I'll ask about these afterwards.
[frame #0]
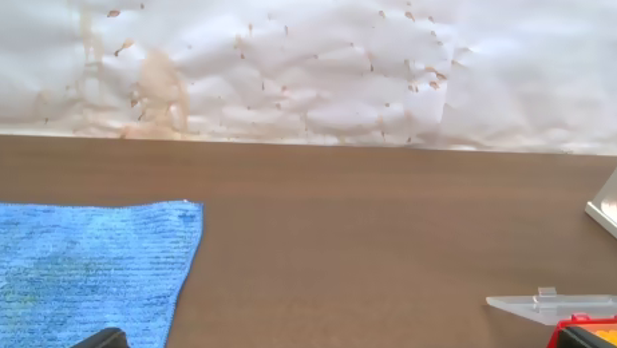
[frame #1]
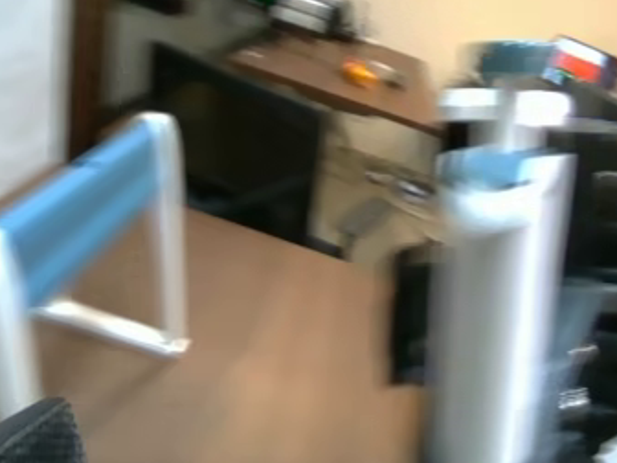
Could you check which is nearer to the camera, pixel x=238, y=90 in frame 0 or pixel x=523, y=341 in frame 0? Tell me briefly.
Going with pixel x=523, y=341 in frame 0.
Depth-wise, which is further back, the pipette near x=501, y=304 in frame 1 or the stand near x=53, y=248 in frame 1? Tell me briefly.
The stand is further.
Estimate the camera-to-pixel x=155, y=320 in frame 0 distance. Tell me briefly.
It's 12.5 in away.
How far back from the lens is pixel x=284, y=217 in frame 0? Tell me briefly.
18.0 in.
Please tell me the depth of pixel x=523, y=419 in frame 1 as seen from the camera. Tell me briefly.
It's roughly 6.4 in from the lens.
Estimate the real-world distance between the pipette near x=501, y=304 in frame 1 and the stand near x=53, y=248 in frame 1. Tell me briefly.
It comes to 13.6 in.
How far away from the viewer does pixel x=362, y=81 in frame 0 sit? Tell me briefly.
That's 23.5 in.
